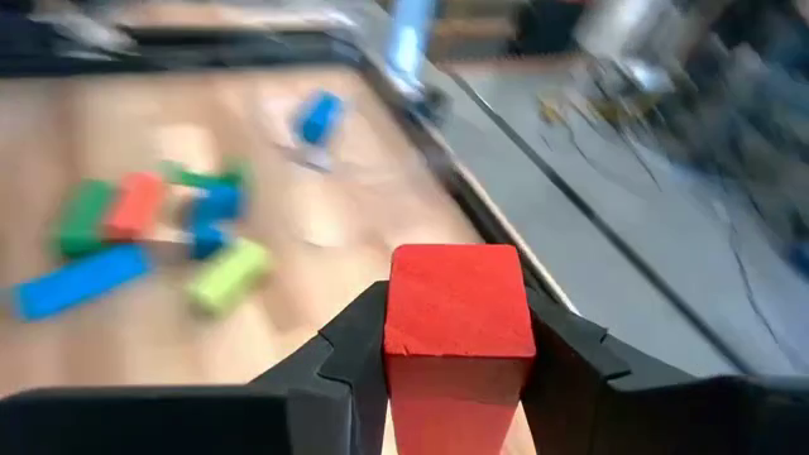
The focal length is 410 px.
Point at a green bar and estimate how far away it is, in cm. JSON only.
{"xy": [80, 234], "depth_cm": 30.2}
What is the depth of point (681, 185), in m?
2.237
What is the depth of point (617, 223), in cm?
188.9
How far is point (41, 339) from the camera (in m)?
0.274
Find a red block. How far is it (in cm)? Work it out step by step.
Pixel: (459, 336)
Opposite edges: (384, 350), (535, 350)
Apparent size = 535 − 384 = 151 px
Physical size ≈ 2.9 cm
Depth = focal length × physical size ÷ apparent size = 410 × 2.9 ÷ 151 = 7.9 cm
